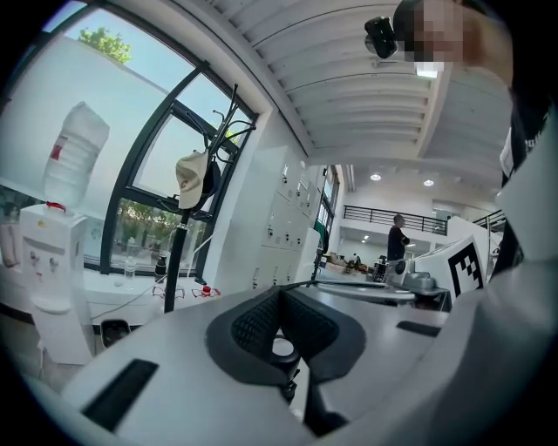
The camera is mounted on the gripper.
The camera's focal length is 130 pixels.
Need depth of the coat rack at (177,253) from the camera.
I'd estimate 0.49 m.
Need depth of pixel (388,204) from the camera.
I'd estimate 5.45 m.
Need depth of pixel (251,121) from the camera.
I'd estimate 1.51 m.
